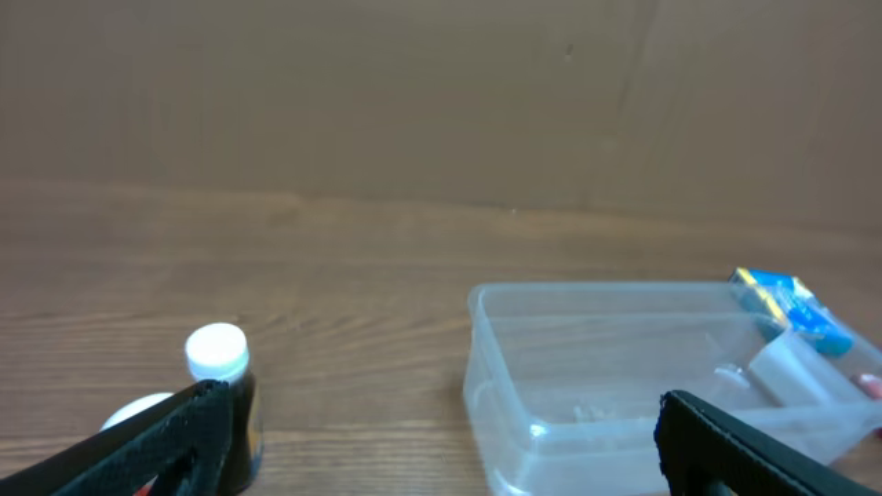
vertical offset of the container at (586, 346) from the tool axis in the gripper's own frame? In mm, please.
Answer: down by 178 mm
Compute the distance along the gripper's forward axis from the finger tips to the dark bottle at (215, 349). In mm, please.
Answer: 116 mm
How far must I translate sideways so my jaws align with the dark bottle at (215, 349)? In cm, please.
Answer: left by 11.9 cm
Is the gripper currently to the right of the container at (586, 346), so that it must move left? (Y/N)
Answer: N
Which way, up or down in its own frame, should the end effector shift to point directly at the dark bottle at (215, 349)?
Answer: down
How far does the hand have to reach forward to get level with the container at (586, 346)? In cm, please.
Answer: 24.5 cm
